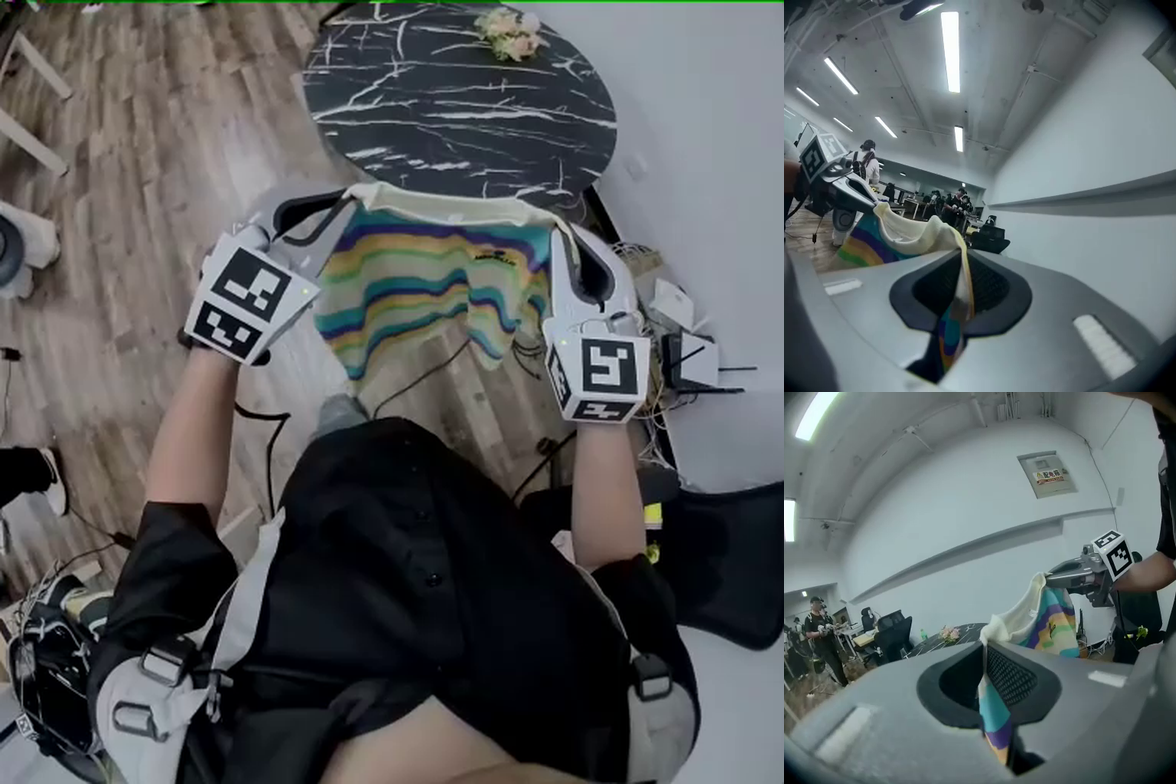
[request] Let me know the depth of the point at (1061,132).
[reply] 1.09 meters.
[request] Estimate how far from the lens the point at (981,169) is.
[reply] 4.79 meters.
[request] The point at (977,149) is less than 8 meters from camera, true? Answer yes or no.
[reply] Yes.
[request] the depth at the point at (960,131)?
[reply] 2.56 meters.
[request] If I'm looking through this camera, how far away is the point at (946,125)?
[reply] 3.20 meters.
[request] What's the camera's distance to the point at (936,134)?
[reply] 3.77 meters.
